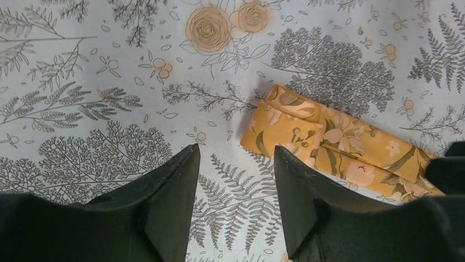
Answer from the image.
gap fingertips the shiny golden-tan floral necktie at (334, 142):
14 centimetres
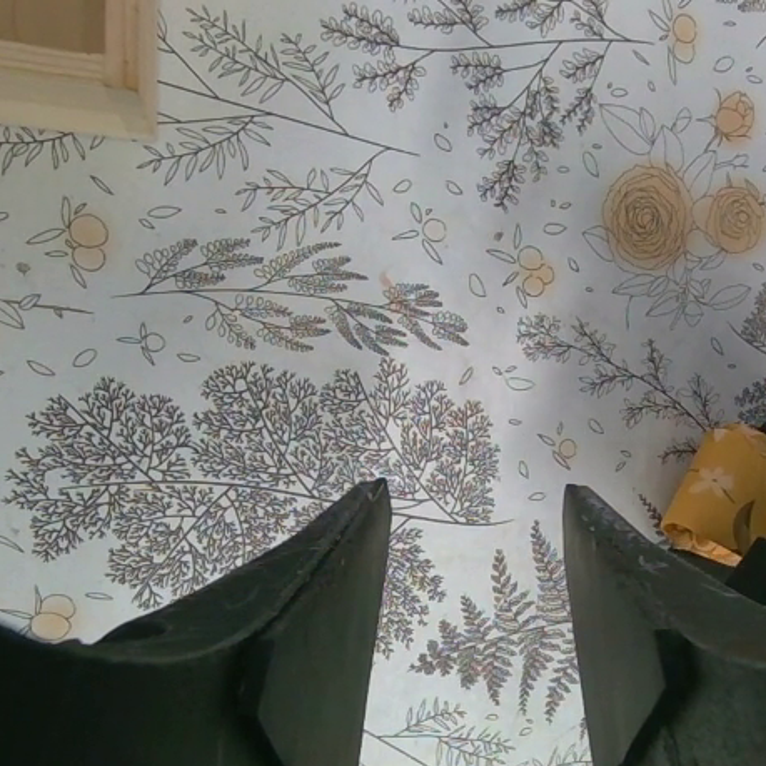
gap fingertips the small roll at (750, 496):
14 centimetres
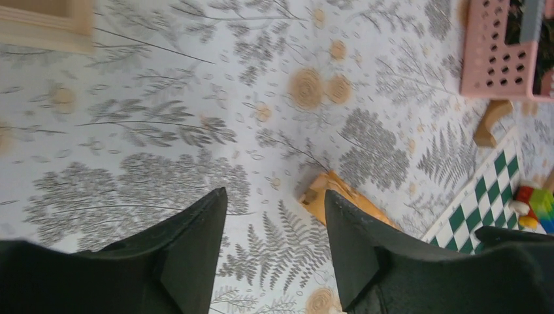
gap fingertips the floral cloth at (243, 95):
12 centimetres
